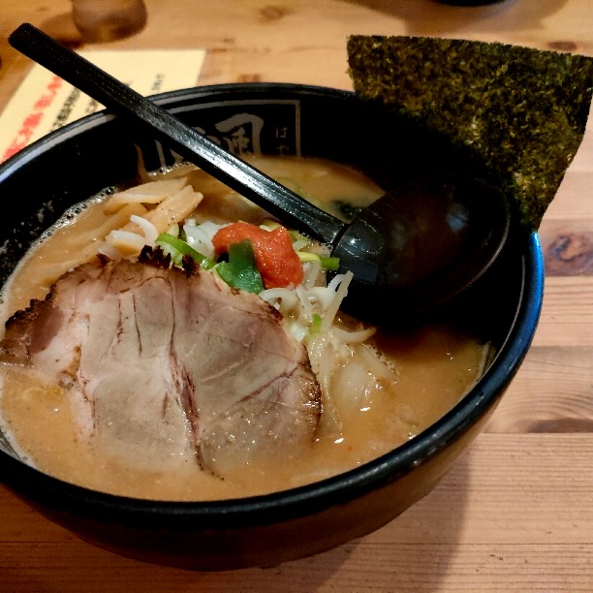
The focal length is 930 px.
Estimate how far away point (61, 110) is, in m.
0.408
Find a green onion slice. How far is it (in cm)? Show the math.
Location: (182, 250)
Endpoints: (157, 237), (212, 266)
Size in the image = sqrt((212 - 157)^2 + (266 - 237)^2) = 62 px
Real size ≈ 2.0 cm
Depth = focal length * real size / size in the image = 930 * 2.0 / 62 = 30.0 cm
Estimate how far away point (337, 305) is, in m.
0.283
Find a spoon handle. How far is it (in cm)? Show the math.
Location: (177, 134)
Endpoints: (15, 32), (334, 235)
Size in the image = sqrt((334 - 15)^2 + (235 - 32)^2) = 378 px
Real size ≈ 12.5 cm
Depth = focal length * real size / size in the image = 930 * 12.5 / 378 = 30.8 cm
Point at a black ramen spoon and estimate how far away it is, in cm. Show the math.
Location: (373, 244)
Endpoints: (9, 39), (482, 271)
Size in the image = sqrt((482 - 9)^2 + (271 - 39)^2) = 527 px
Real size ≈ 16.4 cm
Depth = focal length * real size / size in the image = 930 * 16.4 / 527 = 28.9 cm
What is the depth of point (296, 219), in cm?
30.3
